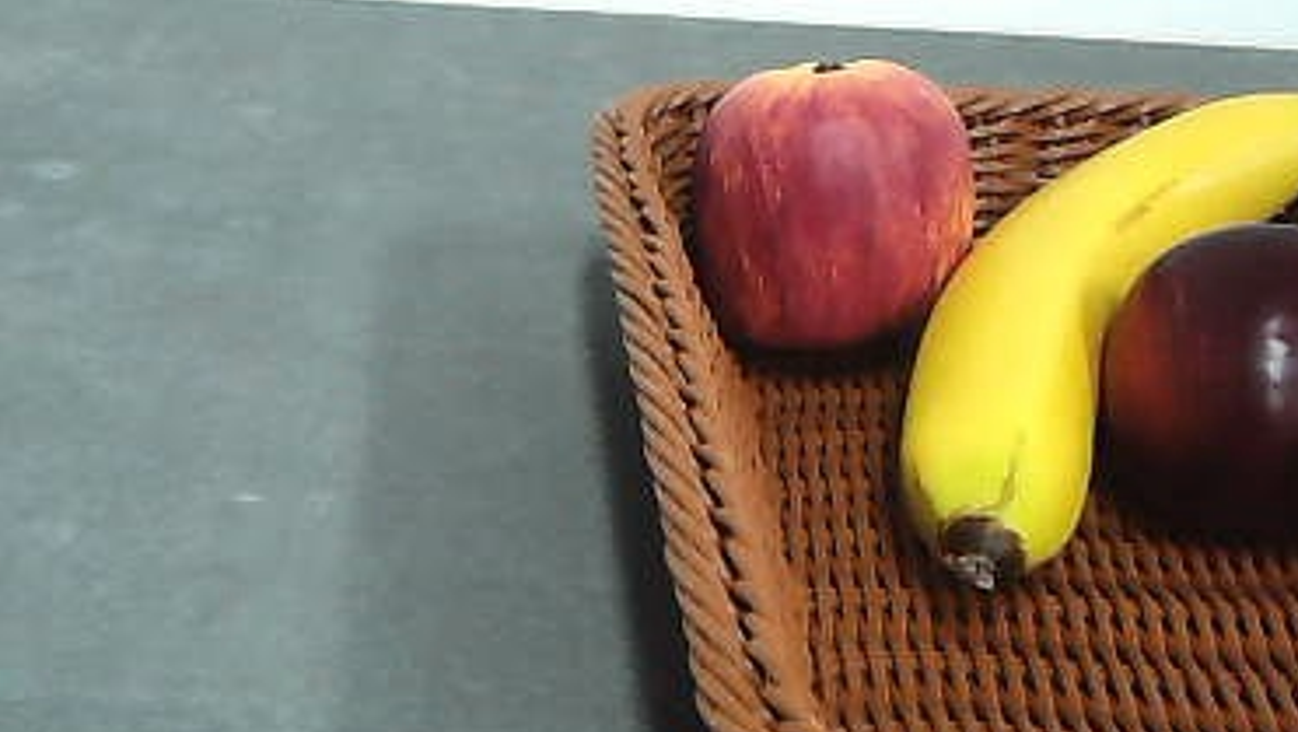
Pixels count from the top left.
Query: Work out whether the apple or the purple fruit is the more distant one.
Result: the apple
Query: What would you say the width of the apple is (metres)?
Result: roughly 0.066 m
Query: Distance of the banana from the lens (metres)?
Result: roughly 0.361 m
